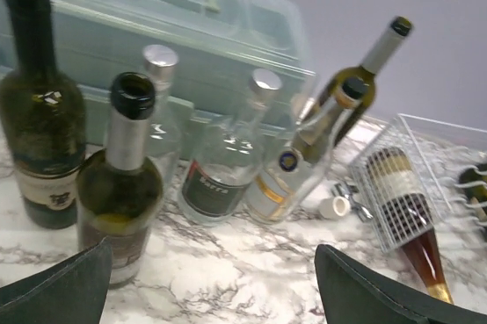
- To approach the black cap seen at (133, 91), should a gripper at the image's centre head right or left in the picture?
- left
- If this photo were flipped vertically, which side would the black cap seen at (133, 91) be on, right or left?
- left
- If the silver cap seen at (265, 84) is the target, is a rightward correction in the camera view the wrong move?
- no
